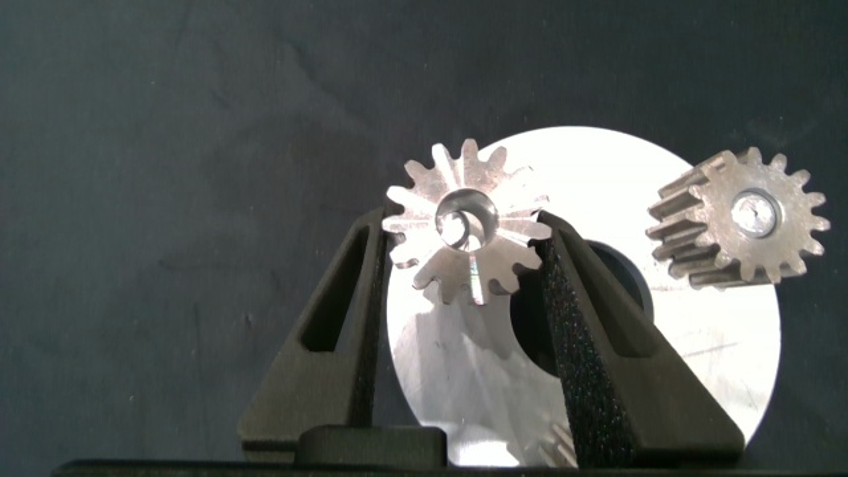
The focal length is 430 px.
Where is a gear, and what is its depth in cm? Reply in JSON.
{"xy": [467, 227], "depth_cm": 11.4}
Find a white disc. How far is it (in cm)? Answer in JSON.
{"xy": [478, 391], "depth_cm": 14.9}
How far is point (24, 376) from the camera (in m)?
0.163
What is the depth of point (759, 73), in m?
0.173
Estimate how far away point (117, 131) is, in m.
0.179
